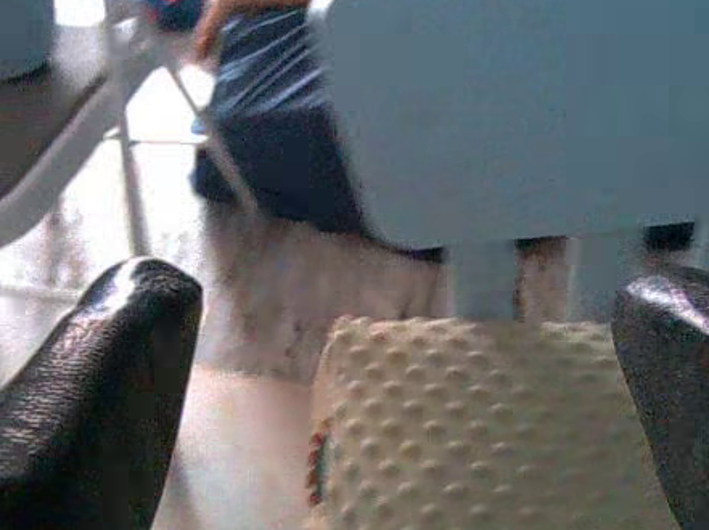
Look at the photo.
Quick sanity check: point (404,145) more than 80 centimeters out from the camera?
no
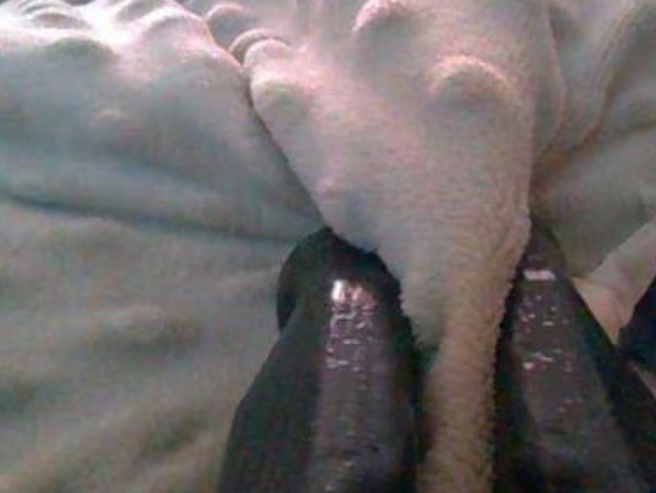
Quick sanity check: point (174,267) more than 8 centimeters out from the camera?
yes
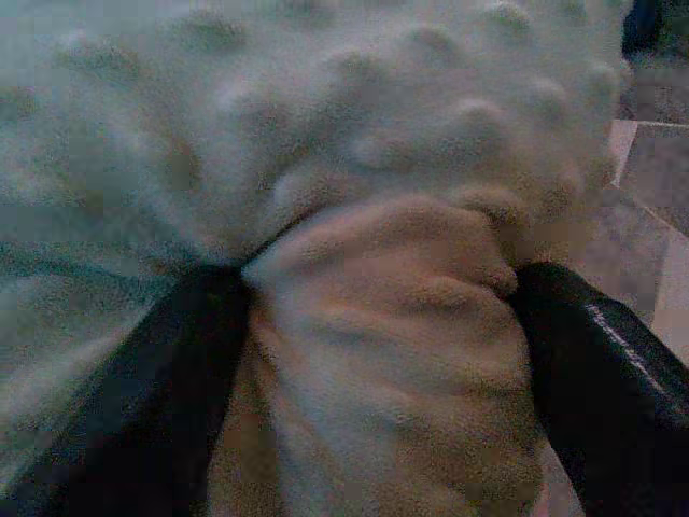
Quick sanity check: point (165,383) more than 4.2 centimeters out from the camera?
yes
